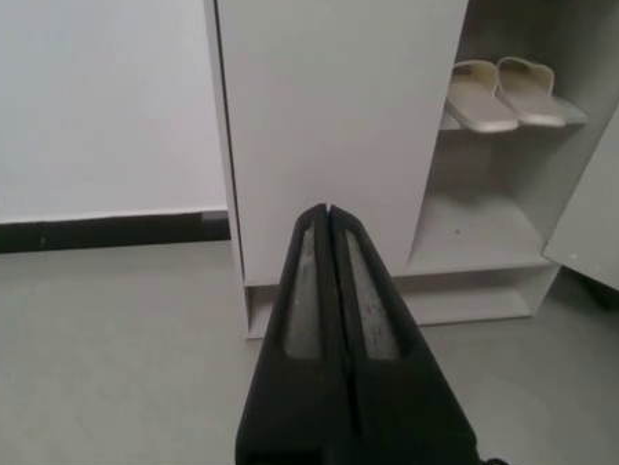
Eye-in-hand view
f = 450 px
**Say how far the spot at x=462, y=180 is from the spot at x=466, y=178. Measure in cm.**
1.2

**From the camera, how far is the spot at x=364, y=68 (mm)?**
560

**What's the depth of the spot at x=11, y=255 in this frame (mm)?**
1045

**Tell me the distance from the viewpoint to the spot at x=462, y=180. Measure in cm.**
102.3

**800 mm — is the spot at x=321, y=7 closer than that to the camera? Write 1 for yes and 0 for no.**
1

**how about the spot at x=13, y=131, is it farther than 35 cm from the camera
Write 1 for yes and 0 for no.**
1

